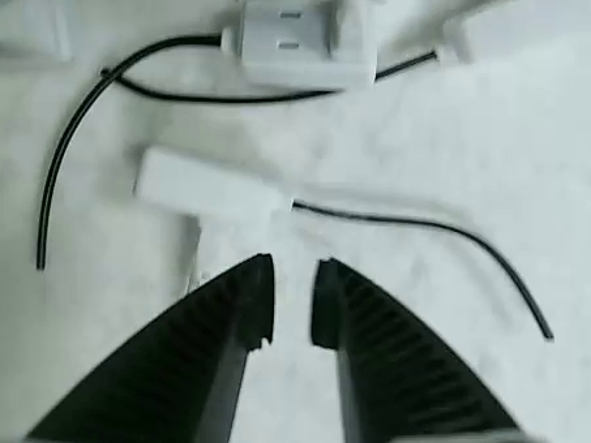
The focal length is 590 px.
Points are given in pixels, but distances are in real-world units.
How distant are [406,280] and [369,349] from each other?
0.479ft

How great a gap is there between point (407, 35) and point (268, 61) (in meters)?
0.058

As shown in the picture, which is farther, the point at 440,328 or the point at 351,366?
the point at 440,328

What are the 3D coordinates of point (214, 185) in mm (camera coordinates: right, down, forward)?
(-29, -13, 208)

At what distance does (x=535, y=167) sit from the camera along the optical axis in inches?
9.43

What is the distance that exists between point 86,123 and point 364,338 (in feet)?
0.536

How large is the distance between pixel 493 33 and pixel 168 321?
15.7 cm

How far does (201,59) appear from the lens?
225 mm

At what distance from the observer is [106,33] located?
0.222 meters

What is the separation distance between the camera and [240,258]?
242 mm

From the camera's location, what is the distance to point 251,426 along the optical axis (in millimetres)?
258

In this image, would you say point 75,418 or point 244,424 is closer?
point 75,418

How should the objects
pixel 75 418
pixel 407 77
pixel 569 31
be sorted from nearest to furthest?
1. pixel 75 418
2. pixel 569 31
3. pixel 407 77

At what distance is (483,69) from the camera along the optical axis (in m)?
0.231

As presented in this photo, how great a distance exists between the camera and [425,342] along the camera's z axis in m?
0.106

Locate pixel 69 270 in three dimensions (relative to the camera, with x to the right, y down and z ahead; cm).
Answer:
(-9.0, 1.9, 24.1)

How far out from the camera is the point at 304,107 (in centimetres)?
23.1

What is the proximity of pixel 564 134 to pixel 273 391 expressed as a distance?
16.2cm

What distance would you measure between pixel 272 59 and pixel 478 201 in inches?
4.06

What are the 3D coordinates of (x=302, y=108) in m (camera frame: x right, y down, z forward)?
(0.003, -0.045, 0.231)

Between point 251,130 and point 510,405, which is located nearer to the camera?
point 251,130

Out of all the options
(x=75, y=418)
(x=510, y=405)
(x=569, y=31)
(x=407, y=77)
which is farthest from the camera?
(x=510, y=405)

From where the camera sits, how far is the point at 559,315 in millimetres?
253
